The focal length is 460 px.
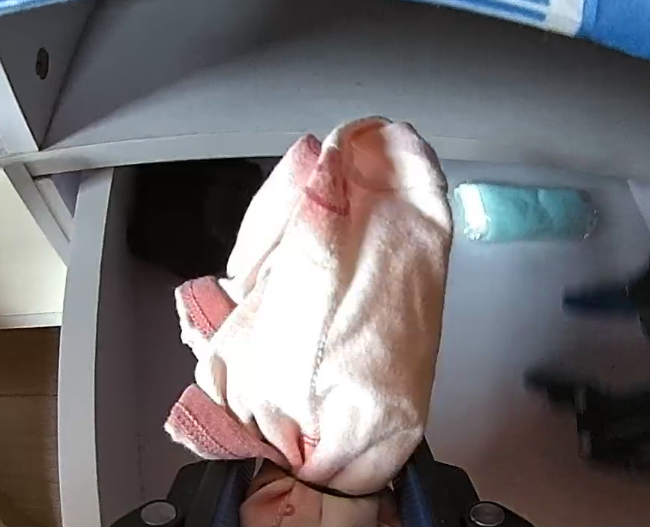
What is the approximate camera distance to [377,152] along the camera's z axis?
10.4 centimetres

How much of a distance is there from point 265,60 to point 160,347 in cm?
19.9

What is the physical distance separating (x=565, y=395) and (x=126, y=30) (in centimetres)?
37.3

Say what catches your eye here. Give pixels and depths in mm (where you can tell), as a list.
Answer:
- rolled teal cloth (525, 212)
- white shelf (83, 350): 201 mm

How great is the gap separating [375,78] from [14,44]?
0.666 feet

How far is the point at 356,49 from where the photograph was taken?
26.6cm

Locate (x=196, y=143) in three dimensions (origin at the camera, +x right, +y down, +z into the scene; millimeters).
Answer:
(-67, -64, 230)

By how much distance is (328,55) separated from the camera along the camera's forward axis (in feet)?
0.856

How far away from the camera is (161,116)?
0.230 metres

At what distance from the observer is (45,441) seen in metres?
0.417

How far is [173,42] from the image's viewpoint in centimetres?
25.6

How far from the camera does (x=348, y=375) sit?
0.287 feet

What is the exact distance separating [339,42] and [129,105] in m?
0.133

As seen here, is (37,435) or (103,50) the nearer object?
(103,50)

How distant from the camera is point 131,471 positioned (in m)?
0.240

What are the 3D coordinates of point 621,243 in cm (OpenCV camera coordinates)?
(30.5, -2.6, 40.4)

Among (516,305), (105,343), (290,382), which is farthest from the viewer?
(516,305)

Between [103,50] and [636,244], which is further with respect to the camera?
[636,244]
